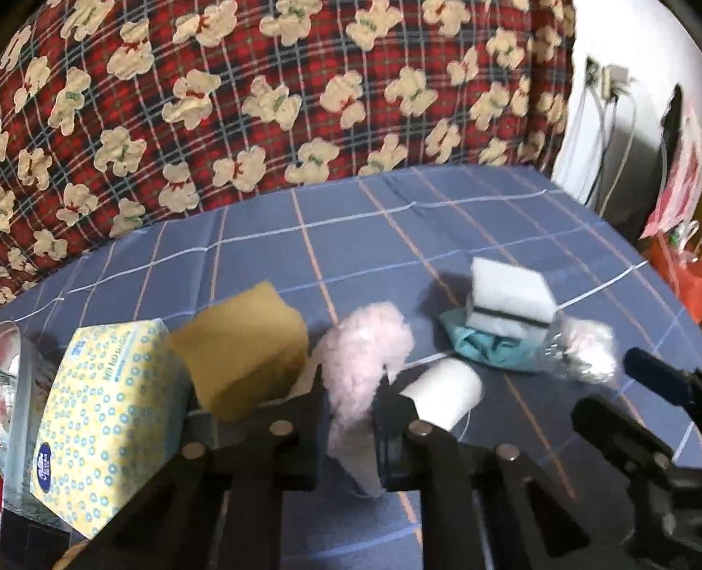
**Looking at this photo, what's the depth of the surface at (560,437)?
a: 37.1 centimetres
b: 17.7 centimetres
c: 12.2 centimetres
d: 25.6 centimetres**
c

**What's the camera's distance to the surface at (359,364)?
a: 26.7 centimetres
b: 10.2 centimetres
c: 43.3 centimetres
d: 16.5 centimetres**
b

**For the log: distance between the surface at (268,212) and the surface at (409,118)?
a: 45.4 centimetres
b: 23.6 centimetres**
b

